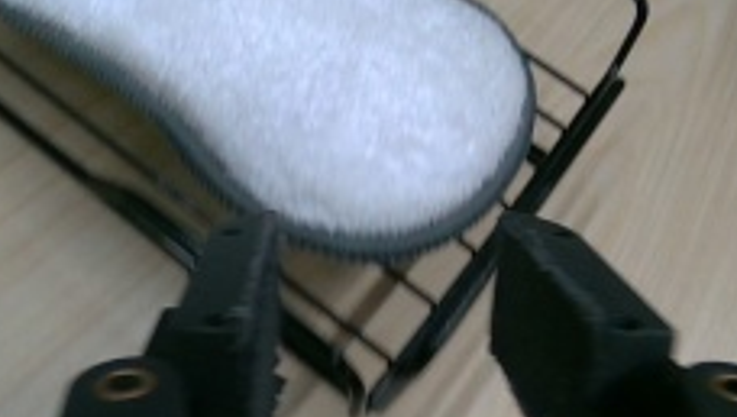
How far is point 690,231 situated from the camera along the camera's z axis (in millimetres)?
237

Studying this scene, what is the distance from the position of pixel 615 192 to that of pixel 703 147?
0.154 ft

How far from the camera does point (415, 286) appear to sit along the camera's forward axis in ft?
0.66

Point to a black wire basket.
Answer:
(593, 114)

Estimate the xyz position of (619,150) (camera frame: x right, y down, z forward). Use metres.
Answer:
(0.087, -0.020, 0.250)

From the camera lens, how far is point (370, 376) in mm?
183

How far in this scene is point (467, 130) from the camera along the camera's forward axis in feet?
0.56

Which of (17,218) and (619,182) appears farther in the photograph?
(619,182)

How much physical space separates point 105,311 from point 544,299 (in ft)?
0.42

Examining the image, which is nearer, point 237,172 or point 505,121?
point 237,172

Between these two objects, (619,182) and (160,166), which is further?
(619,182)

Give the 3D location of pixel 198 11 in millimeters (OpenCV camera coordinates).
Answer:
(-41, -47, 167)

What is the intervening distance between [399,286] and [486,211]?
0.140ft

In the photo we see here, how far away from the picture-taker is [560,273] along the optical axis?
8.4 cm

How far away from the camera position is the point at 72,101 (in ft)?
0.68

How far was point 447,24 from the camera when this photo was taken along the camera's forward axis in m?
0.18

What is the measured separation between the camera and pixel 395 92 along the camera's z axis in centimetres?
16.8

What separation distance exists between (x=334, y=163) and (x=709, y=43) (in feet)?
0.68
